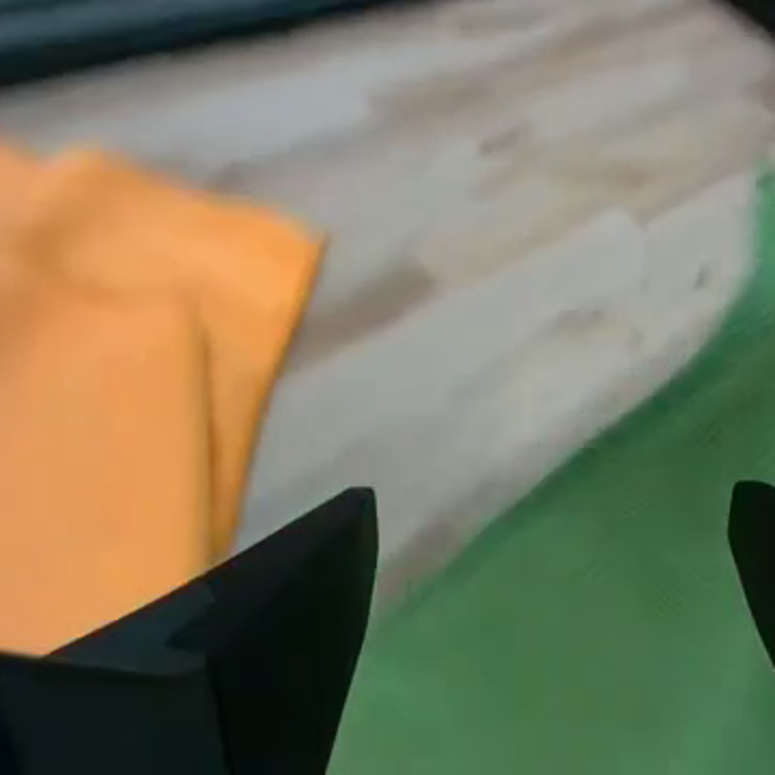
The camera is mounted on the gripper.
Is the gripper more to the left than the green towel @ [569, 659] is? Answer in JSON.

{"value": true}

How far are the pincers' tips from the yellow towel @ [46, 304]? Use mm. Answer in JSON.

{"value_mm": 278}

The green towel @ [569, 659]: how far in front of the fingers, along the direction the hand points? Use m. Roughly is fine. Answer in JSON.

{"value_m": 0.13}

